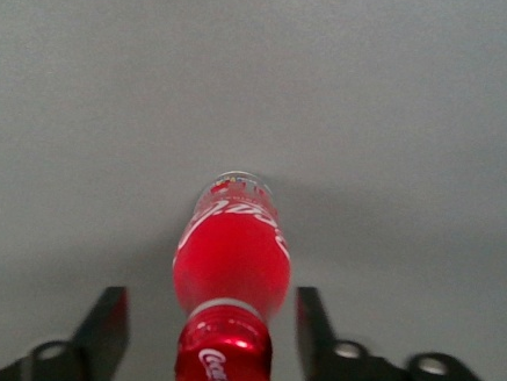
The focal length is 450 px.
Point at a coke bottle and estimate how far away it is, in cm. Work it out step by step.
Pixel: (232, 263)
Opposite edges: (178, 296), (283, 296)
Size in the image = 283 - 178 = 105 px
Actual size: about 4.2 cm
Distance from the camera = focal length * actual size / size in the image = 450 * 4.2 / 105 = 18.0 cm
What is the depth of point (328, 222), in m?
0.303
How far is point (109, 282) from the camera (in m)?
0.311
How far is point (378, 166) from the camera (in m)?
0.298
